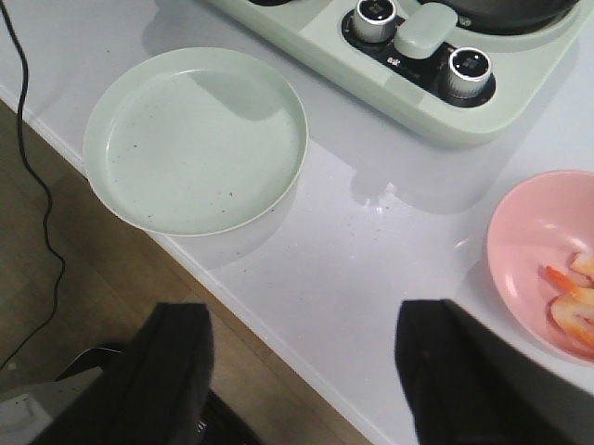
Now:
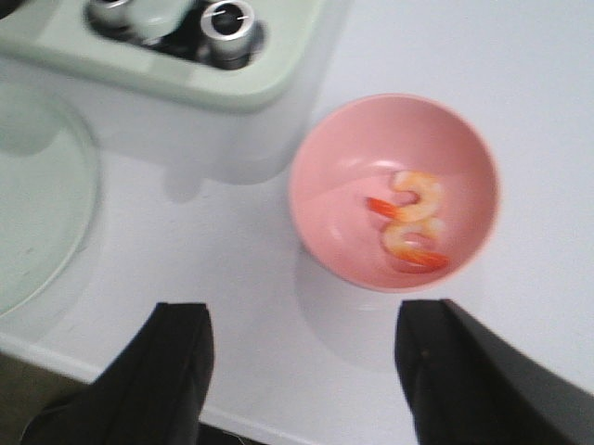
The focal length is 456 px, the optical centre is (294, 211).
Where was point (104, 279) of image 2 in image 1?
[279, 243]
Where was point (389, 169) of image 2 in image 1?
[573, 247]
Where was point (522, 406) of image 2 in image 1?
on the gripper
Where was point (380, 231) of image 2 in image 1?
[550, 301]
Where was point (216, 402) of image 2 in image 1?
[343, 393]
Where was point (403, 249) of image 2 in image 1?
[574, 327]
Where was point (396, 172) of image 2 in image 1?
[579, 253]
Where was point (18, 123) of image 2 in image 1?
[253, 91]
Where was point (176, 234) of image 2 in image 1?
[352, 230]
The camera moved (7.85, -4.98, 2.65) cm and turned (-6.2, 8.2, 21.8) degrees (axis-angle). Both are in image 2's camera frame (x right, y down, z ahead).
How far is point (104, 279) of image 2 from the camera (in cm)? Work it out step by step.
Match in image 1: (279, 243)
Lens distortion: small
Without the rotation = (279, 243) rotated by (6.2, -8.2, -21.8) degrees = (218, 211)
Disparity in x = 218 - 104 = 114 px
Pixels from centre = 218 - 294 = -76 px
Depth = (focal length × move right - pixels from centre × move ahead) / disparity = (456 × 7.85 - (-76) × 2.65) / 114 = (3579.6 - (-201.4)) / 114 = 3781 / 114 = 33.2 cm
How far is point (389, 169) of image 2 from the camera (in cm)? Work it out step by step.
Match in image 1: (573, 247)
Lens distortion: small
Without the rotation = (573, 247) rotated by (6.2, -8.2, -21.8) degrees = (478, 110)
Disparity in x = 478 - 389 = 89 px
Pixels from centre = 478 - 294 = 184 px
Depth = (focal length × move right - pixels from centre × move ahead) / disparity = (456 × 7.85 - 184 × 2.65) / 89 = (3579.6 - 487.6) / 89 = 3092 / 89 = 34.7 cm
